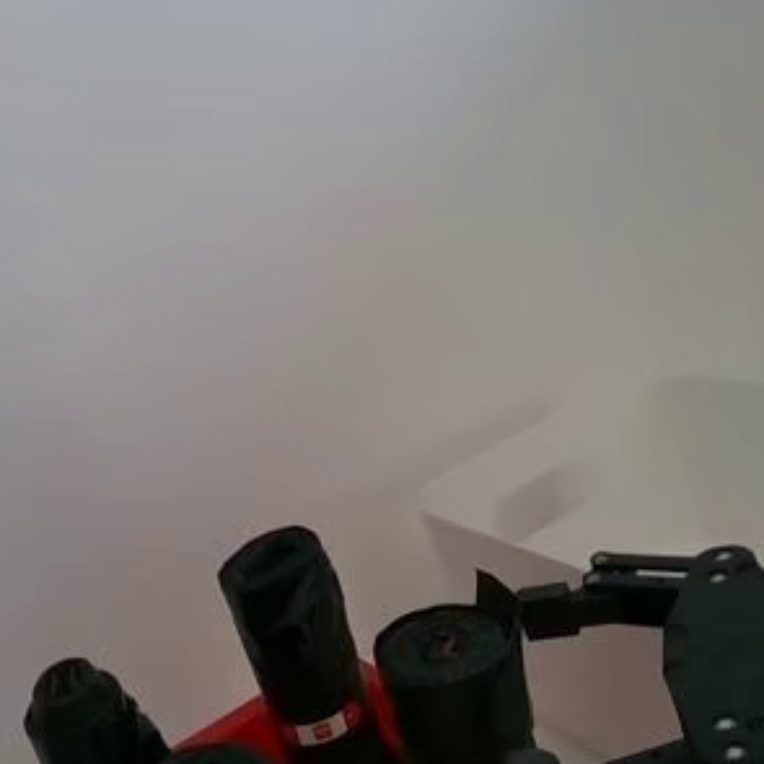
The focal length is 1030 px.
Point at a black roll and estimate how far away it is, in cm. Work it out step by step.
Pixel: (280, 584)
Endpoints: (277, 721), (364, 688)
Size in pixels = sqrt((364 - 277)^2 + (721 - 688)^2) = 93 px
True size ≈ 3.8 cm
Depth = focal length * true size / size in pixels = 1030 * 3.8 / 93 = 42.1 cm
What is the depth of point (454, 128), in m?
0.597
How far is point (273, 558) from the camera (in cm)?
41.1
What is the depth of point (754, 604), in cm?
28.7
